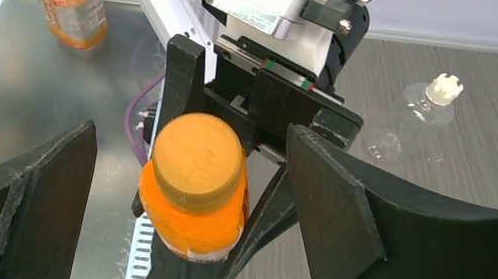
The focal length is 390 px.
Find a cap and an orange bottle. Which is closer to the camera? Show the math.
Cap: pixel (443, 90), depth ≈ 47.4 cm
Orange bottle: pixel (193, 188), depth ≈ 15.7 cm
Depths: 15.7 < 47.4
Closer: orange bottle
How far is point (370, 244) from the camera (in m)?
0.076
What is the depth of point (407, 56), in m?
0.737
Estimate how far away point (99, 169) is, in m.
0.586
